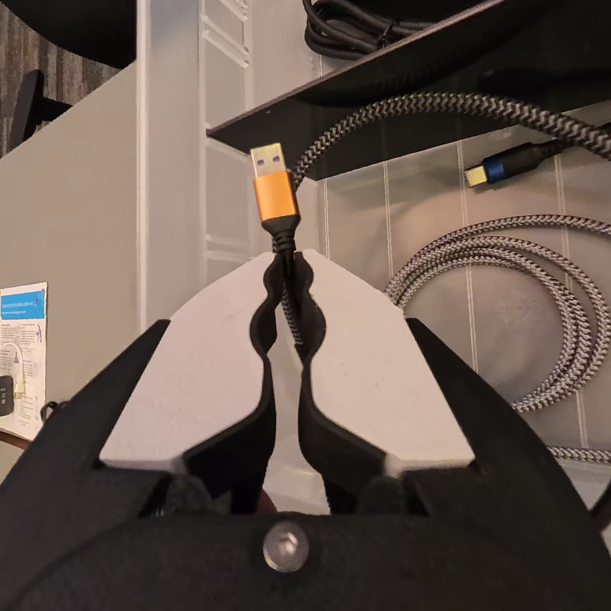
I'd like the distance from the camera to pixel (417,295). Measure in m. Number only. 0.178
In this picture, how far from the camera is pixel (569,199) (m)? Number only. 0.147
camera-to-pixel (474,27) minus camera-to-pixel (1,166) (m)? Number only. -0.683
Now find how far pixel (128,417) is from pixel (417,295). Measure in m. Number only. 0.140
